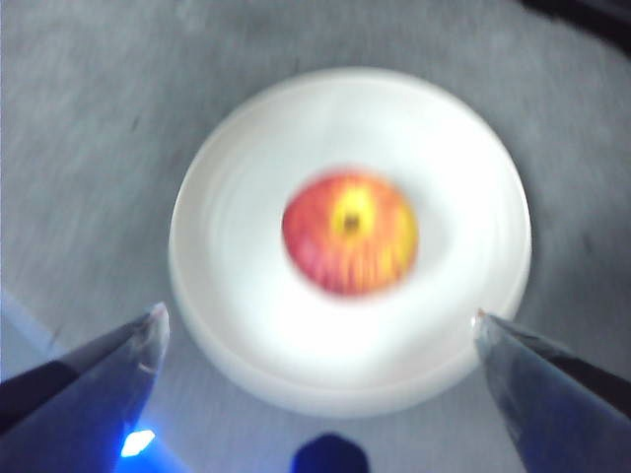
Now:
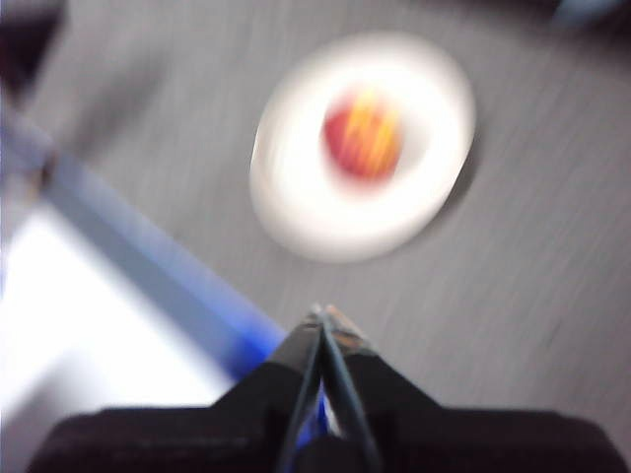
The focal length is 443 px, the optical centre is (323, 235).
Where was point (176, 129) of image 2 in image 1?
[65, 132]
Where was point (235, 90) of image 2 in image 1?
[159, 71]
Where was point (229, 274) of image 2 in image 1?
hidden
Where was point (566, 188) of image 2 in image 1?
out of view
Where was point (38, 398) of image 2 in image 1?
out of view
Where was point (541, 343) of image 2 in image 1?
out of view
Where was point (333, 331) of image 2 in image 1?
on the gripper
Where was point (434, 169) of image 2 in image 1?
[471, 269]
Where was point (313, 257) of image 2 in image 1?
[266, 397]
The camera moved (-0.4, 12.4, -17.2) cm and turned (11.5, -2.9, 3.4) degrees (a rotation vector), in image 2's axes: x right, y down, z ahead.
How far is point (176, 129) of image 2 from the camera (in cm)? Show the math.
Same point in image 1: (65, 132)
Lens distortion: small
With the camera's turn undone = (65, 132) rotated by (-11.5, 2.9, -3.4) degrees = (97, 238)
Shift in y = 238 - 129 = 109 px
Pixels from centre = 238 - 235 = 3 px
Depth = (focal length * move down - pixels from centre * move ahead) / shift = (443 * 12.4 - 3 * (-17.2)) / 109 = (5493.2 - (-51.6)) / 109 = 5544.8 / 109 = 50.9 cm
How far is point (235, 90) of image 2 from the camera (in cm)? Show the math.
Same point in image 1: (159, 71)
Lens distortion: small
With the camera's turn undone = (159, 71) rotated by (-11.5, 2.9, -3.4) degrees = (185, 177)
Shift in y = 177 - 90 = 87 px
Pixels from centre = 177 - 235 = -58 px
Depth = (focal length * move down - pixels from centre * move ahead) / shift = (443 * 12.4 - (-58) * (-17.2)) / 87 = (5493.2 - 997.6) / 87 = 4495.6 / 87 = 51.7 cm
